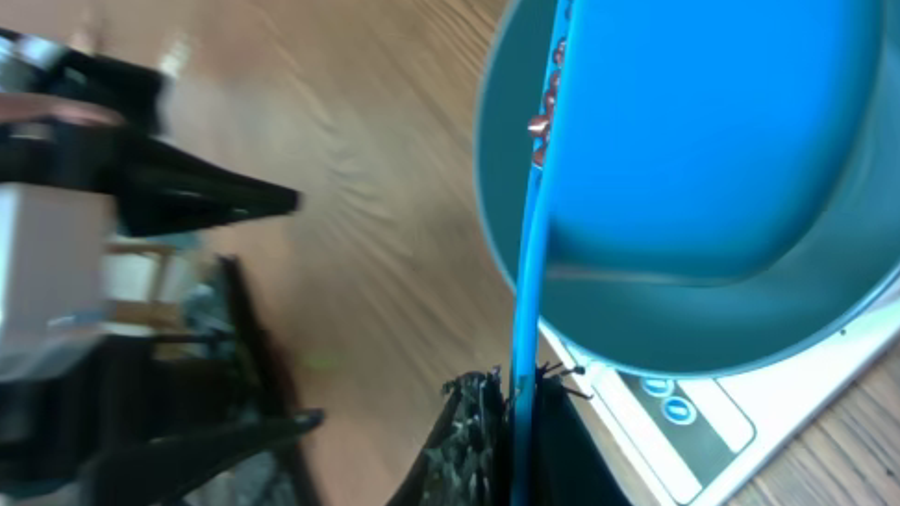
The scale at (x=702, y=429) has a depth from the camera of 247mm.
Taken left-right from the claw, the scale at (x=702, y=429) is located 72mm right.
The gripper, to aim squarely at the scale at (x=702, y=429), must move in the image down.
